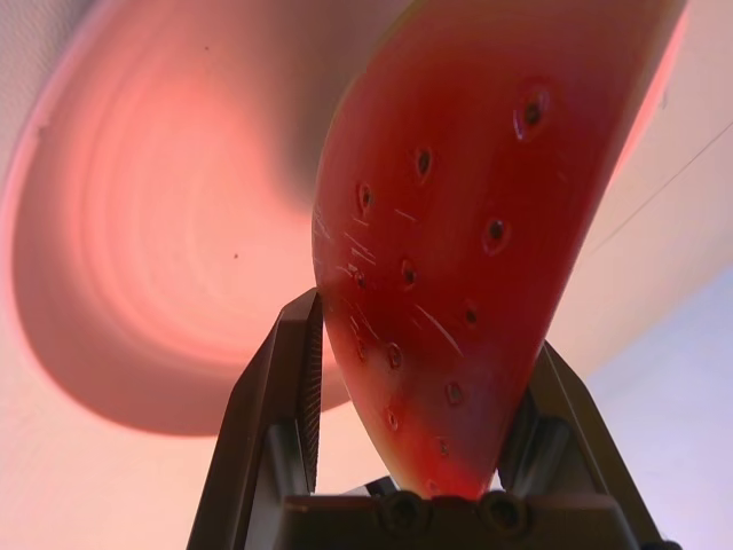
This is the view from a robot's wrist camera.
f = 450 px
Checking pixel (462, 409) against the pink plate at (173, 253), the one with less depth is pixel (462, 409).
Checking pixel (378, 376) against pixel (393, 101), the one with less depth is pixel (393, 101).
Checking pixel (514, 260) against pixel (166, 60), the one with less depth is pixel (514, 260).
